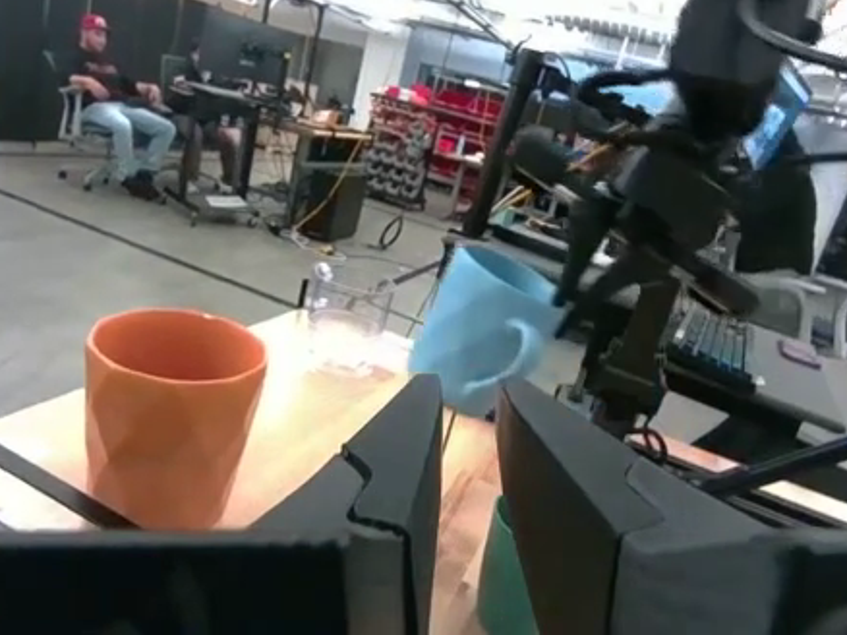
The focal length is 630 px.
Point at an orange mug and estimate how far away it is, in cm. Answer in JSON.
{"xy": [173, 361], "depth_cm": 33.9}
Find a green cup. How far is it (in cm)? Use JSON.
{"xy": [505, 608], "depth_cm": 48.4}
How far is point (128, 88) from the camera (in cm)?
481.3
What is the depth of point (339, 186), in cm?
451.1
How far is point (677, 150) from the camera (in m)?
0.367
